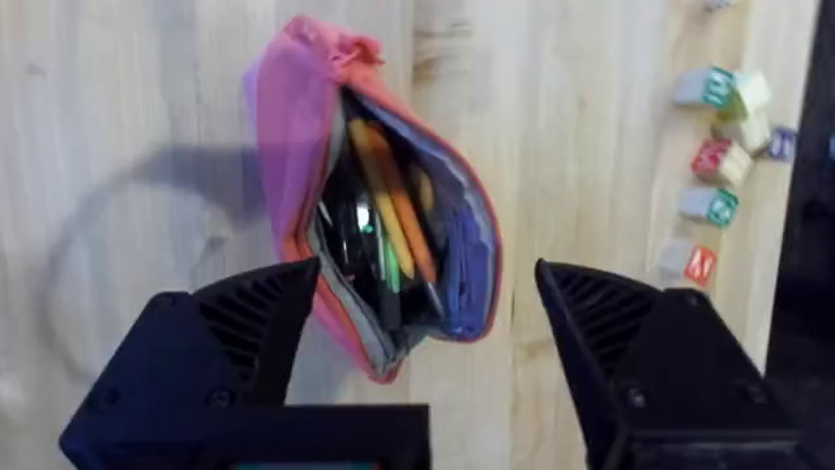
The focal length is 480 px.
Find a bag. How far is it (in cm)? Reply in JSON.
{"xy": [315, 86], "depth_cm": 24.1}
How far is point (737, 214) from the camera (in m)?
0.469
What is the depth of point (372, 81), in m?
0.244
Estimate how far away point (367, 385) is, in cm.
36.8
